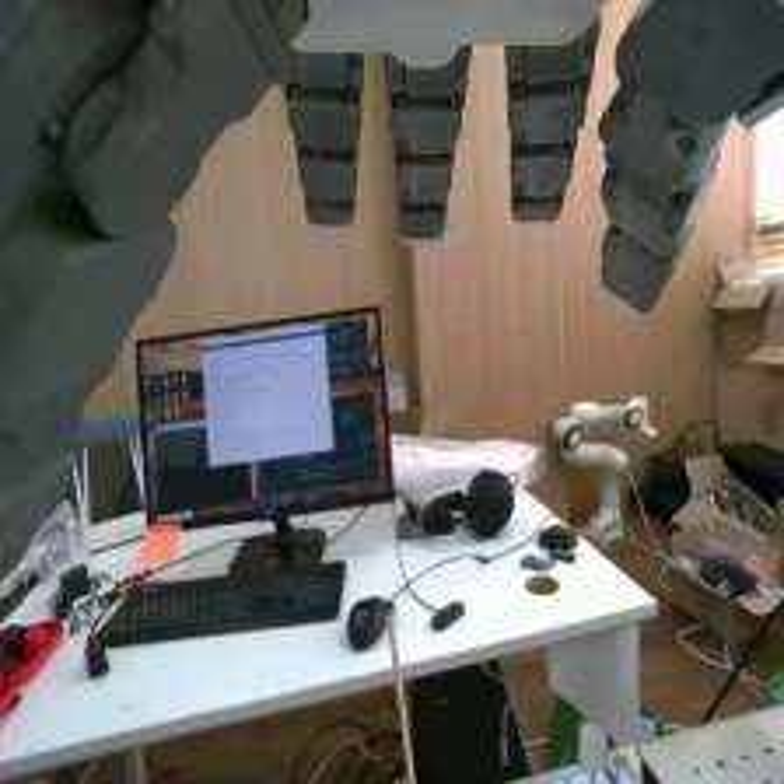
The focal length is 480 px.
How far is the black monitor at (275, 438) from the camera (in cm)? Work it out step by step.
Real span: about 52.6 cm
Edge pixels: (146, 449), (387, 430)
Span in pixels = sqrt((387 - 146)^2 + (449 - 430)^2) = 242 px
Depth = focal length * real span / span in pixels = 480 * 52.6 / 242 = 104.3 cm
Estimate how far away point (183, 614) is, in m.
0.87
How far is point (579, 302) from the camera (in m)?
2.76
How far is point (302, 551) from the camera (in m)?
1.05
